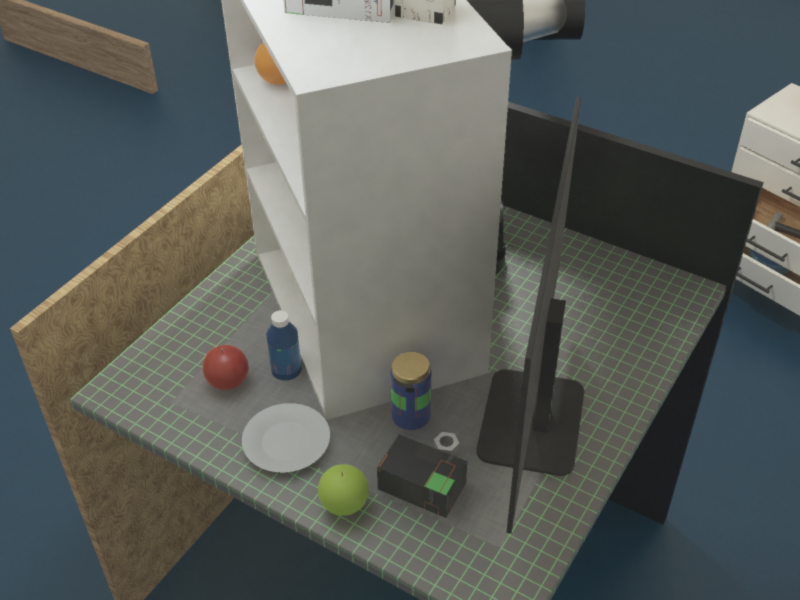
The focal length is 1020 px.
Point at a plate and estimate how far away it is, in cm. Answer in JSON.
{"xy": [285, 437], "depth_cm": 180.8}
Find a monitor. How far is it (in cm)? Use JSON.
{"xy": [505, 386], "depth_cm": 188.2}
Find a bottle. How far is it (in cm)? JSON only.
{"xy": [283, 347], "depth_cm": 185.1}
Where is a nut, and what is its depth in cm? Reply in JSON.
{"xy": [447, 439], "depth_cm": 179.3}
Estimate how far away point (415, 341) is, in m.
1.788
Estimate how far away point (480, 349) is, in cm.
186.6
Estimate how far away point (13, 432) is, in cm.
290.6
